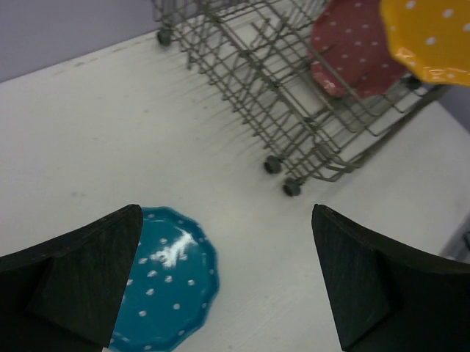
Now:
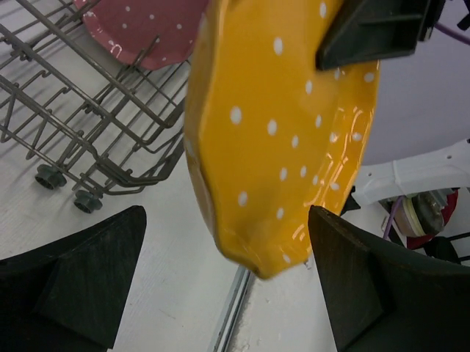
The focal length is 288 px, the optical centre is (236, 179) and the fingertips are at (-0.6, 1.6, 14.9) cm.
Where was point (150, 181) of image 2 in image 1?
[349, 167]
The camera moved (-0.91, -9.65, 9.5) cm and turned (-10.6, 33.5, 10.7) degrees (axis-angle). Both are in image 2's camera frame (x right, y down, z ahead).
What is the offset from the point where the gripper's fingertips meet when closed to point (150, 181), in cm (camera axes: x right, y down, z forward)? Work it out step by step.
In image 1: (349, 167)
Lens distortion: small
With the camera's turn undone = (349, 167) rotated by (10.6, -33.5, -10.7) degrees = (166, 108)
Disparity in y = 108 - 181 = -73 px
Pixels from centre = 108 - 179 = -71 px
Depth = (focal length × move down - pixels from centre × move ahead) / disparity = (288 × (-9.65) - (-71) × 9.5) / (-73) = (-2779.2 - (-674.5)) / (-73) = -2104.7 / (-73) = 28.8 cm
Right of the camera = (x - centre x) × depth / focal length = (150 - 236) × 28.8 / 288 = -8.6 cm
Down from the camera = (y - centre y) × depth / focal length = (181 - 179) × 28.8 / 288 = 0.2 cm
Offset = (right, down, depth) - fingertips = (-8.6, 0.2, 28.8) - (-0.6, 1.6, 14.9) = (-8.0, -1.4, 13.9) cm
Between the fingers? no
